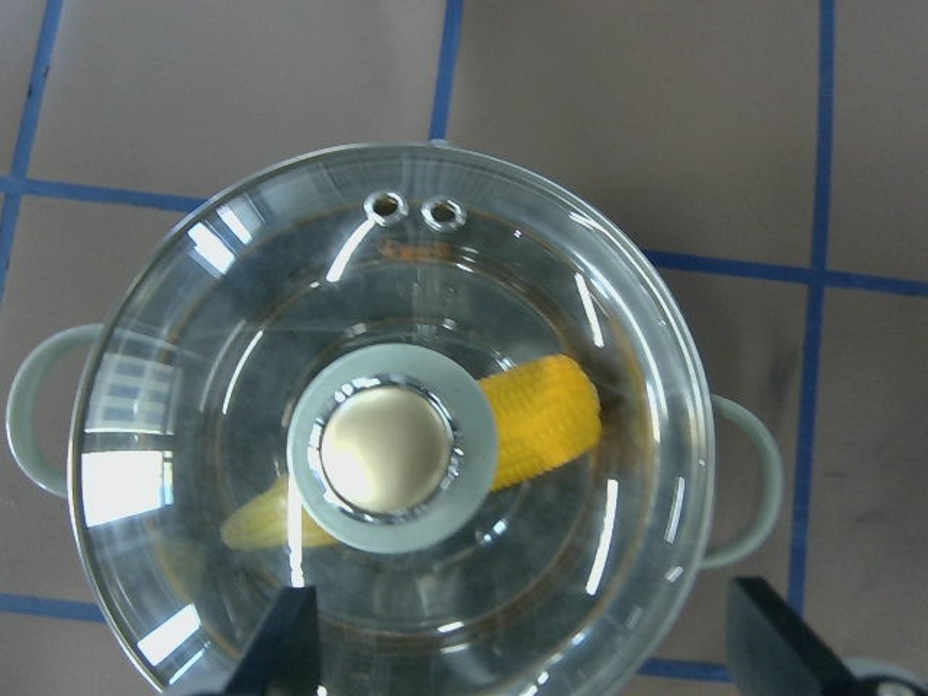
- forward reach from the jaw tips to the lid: 0.041 m
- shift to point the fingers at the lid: 0.033 m to the left, 0.045 m up
